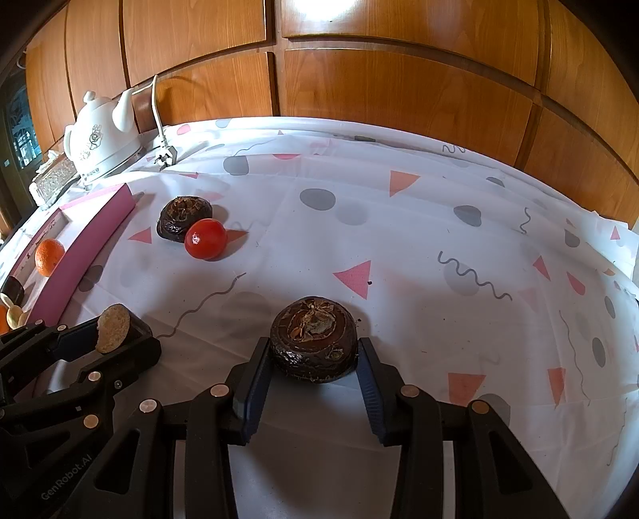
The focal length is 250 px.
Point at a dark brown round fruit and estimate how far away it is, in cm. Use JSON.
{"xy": [313, 343], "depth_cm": 10.2}
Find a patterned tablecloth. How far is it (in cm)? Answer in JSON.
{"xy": [439, 239], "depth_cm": 17.1}
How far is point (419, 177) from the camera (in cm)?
18.2
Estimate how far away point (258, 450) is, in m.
0.09
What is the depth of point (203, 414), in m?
0.06
